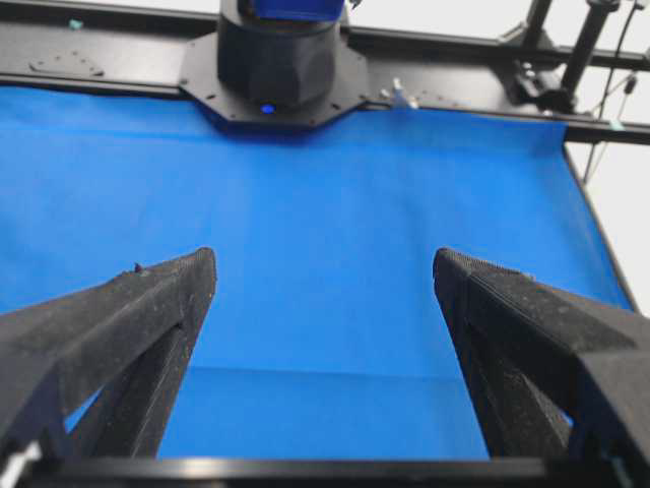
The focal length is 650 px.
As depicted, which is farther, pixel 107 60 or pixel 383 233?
pixel 107 60

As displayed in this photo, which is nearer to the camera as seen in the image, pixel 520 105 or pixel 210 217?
pixel 210 217

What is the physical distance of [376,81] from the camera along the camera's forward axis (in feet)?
2.489

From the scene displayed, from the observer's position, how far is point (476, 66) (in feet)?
2.652

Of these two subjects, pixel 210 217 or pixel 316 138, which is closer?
pixel 210 217

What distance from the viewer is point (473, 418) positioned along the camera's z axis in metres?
0.460

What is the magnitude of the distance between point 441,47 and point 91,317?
0.781 m

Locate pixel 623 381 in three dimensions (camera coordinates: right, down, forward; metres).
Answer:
(0.042, 0.019, 0.088)

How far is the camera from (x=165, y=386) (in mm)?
135

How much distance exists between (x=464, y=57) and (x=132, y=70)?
0.409m

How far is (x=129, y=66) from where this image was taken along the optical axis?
2.371 ft

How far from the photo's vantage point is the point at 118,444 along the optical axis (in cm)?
12.4

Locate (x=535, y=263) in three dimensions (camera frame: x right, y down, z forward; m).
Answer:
(0.196, 0.021, 0.572)

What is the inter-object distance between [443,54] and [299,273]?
0.427 m

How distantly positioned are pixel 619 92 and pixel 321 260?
19.64 inches

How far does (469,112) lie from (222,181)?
0.286m

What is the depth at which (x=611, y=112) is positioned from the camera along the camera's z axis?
0.767m

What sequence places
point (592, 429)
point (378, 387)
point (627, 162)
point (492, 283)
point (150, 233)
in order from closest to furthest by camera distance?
point (592, 429), point (492, 283), point (378, 387), point (150, 233), point (627, 162)

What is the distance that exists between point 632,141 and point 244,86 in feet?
1.429

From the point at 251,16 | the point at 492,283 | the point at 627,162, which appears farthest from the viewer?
the point at 627,162

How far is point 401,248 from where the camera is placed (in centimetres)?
56.7

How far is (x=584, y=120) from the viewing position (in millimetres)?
721

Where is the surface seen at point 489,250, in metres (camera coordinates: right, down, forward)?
(0.156, 0.010, 0.578)
